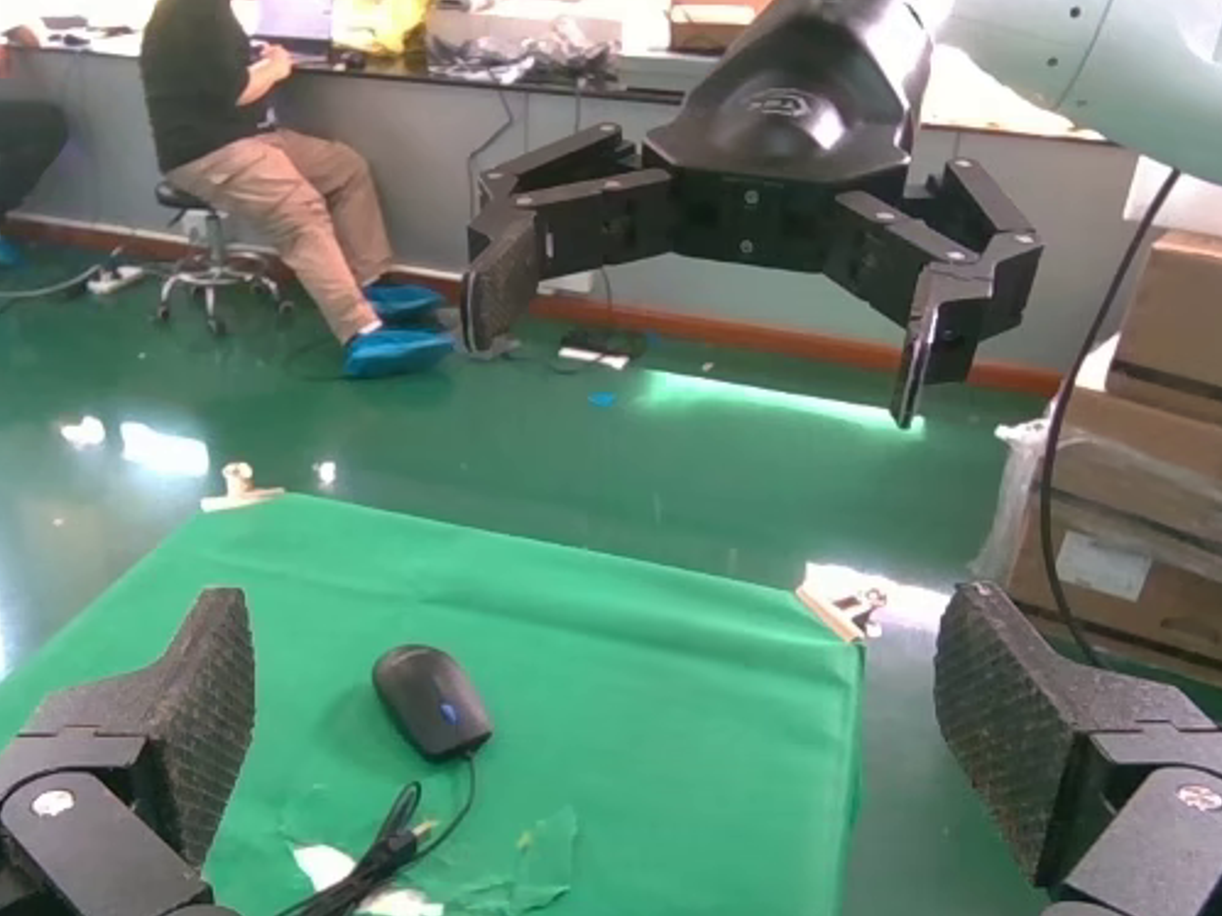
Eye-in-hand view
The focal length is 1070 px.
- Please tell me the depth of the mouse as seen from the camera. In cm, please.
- 71.4 cm
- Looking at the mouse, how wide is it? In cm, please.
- 6.0 cm
